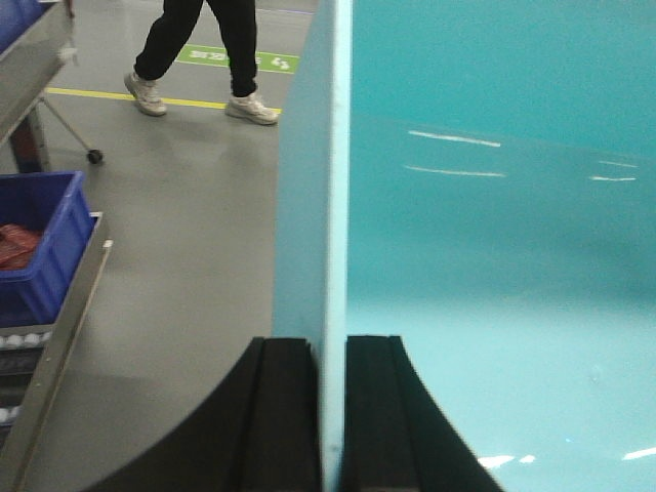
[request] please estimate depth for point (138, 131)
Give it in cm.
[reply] I'd say 226.1 centimetres.
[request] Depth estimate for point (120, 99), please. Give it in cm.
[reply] About 250.4 centimetres from the camera.
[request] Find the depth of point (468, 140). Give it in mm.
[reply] Maybe 261 millimetres.
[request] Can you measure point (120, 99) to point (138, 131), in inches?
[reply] Estimated: 14.2 inches.
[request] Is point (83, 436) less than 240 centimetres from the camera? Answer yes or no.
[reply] Yes.
